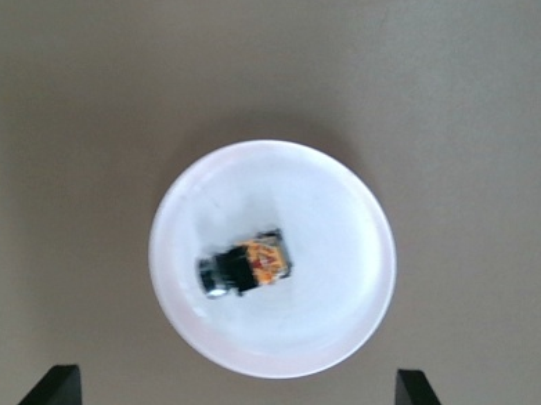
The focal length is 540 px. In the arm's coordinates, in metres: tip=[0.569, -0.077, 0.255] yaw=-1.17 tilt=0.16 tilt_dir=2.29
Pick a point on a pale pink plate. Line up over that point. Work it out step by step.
Pale pink plate: at (291, 199)
Spot straight below the gripper: (311, 212)
Offset right in the image ≈ -0.015 m
Offset up in the image ≈ 0.008 m
Image right, in the arm's axes = (cos(yaw), sin(yaw)) = (cos(-1.17), sin(-1.17)) = (0.390, -0.921)
Image up, in the arm's axes = (-sin(yaw), cos(yaw)) = (0.921, 0.390)
Move = offset right · image right + offset up · image up = -0.015 · (0.390, -0.921) + 0.008 · (0.921, 0.390) = (0.002, 0.017) m
Target = tip + move = (0.569, -0.077) + (0.002, 0.017) = (0.571, -0.060) m
Distance to move = √(0.002² + 0.017²) = 0.017 m
Lined up before the move (within 0.02 m)? 0.017 < 0.02, so yes
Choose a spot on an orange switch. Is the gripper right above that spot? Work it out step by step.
Orange switch: at (248, 266)
Spot straight below the gripper: (311, 212)
Offset right in the image ≈ -0.043 m
Offset up in the image ≈ -0.036 m
Image right, in the arm's axes = (cos(yaw), sin(yaw)) = (cos(-1.17), sin(-1.17)) = (0.390, -0.921)
Image up, in the arm's axes = (-sin(yaw), cos(yaw)) = (0.921, 0.390)
Move = offset right · image right + offset up · image up = -0.043 · (0.390, -0.921) + (-0.036) · (0.921, 0.390) = (-0.050, 0.026) m
Target = tip + move = (0.569, -0.077) + (-0.050, 0.026) = (0.519, -0.051) m
Distance to move = √((-0.050)² + 0.026²) = 0.056 m
Lined up (within 0.02 m)? 0.056 ≥ 0.02, so no
